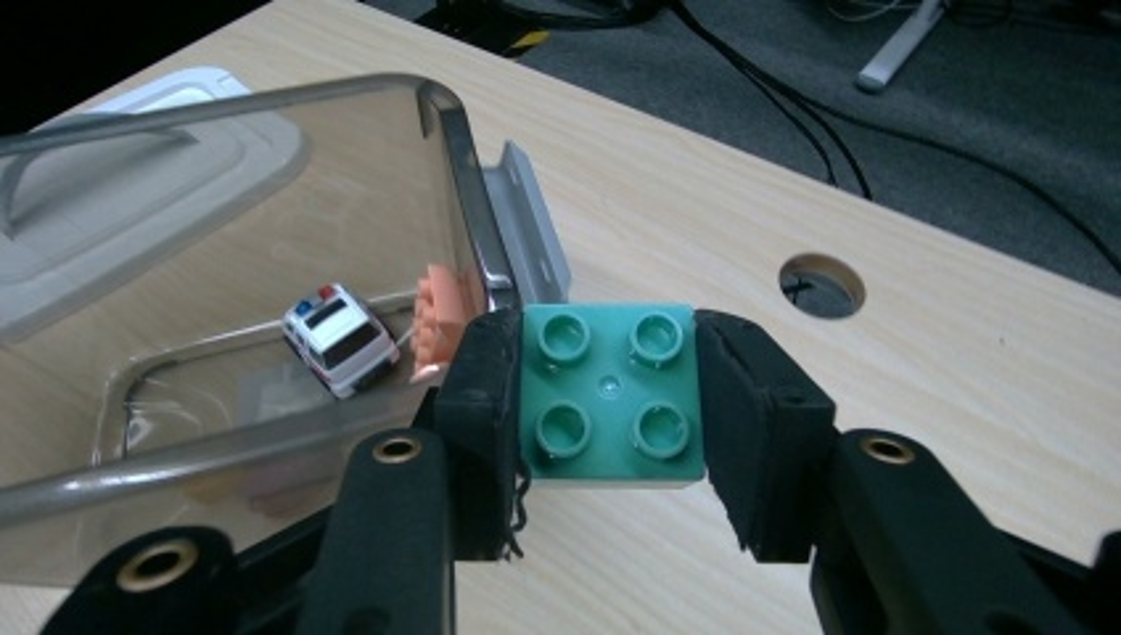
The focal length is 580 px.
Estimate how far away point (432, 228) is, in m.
0.305
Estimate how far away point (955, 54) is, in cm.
155.9
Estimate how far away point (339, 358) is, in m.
0.277
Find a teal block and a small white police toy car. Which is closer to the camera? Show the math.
Teal block: pixel (609, 422), depth ~ 9.6 cm
Small white police toy car: pixel (337, 334), depth ~ 27.4 cm
Compare the depths: 9.6 < 27.4
Closer: teal block
